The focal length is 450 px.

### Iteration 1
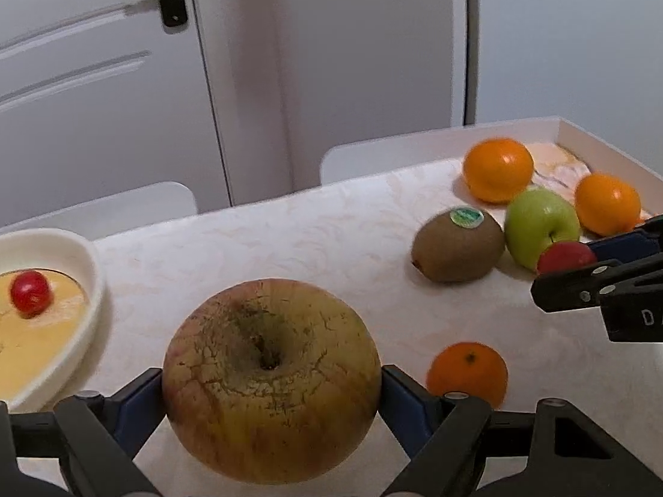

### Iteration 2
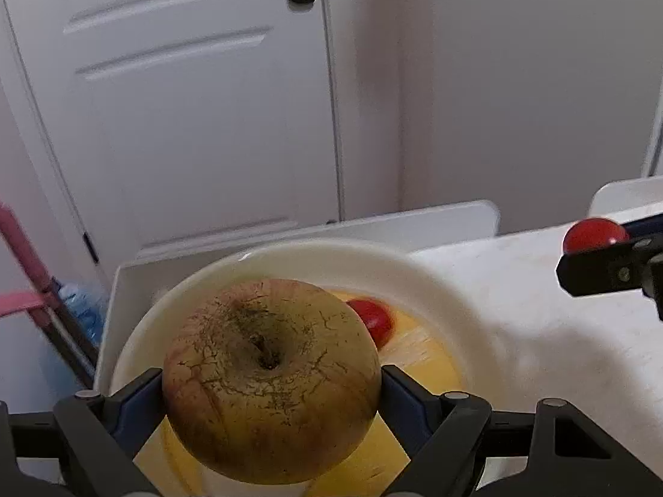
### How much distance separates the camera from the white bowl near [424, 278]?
0.258 metres

